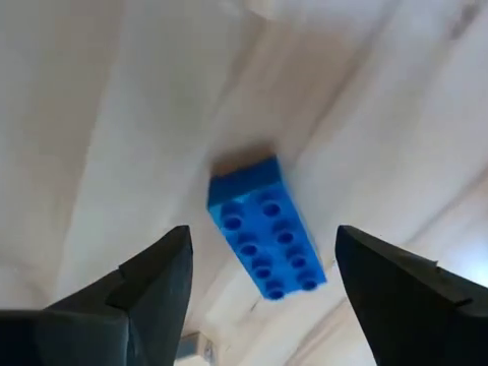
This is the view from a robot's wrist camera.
Estimate the camera's range to the blue block.
A. 59.1 centimeters
B. 13.8 centimeters
C. 36.4 centimeters
D. 22.4 centimeters

B. 13.8 centimeters

Which way, up or down in its own camera frame, should the end effector shift to point directly at the blue block?
A. down
B. up

A. down

